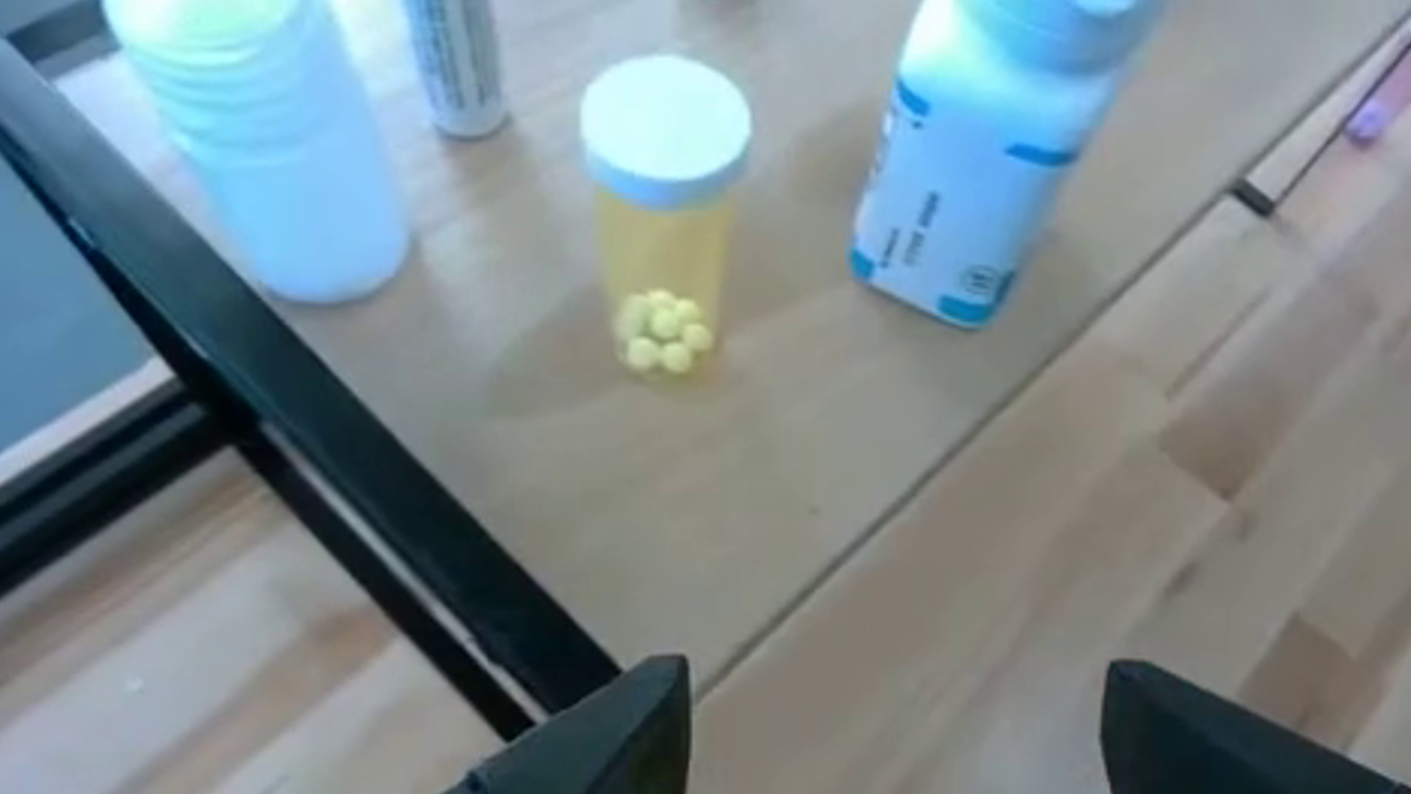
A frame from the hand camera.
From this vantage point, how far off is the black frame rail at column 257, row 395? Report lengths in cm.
Around 15.7 centimeters.

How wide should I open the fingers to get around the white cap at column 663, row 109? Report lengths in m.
The white cap at column 663, row 109: about 0.026 meters.

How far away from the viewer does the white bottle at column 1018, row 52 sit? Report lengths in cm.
Depth: 16.0 centimeters.

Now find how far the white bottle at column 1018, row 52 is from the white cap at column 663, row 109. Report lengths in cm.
approx 5.9 centimeters

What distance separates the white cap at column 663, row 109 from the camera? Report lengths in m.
About 0.153 meters from the camera.

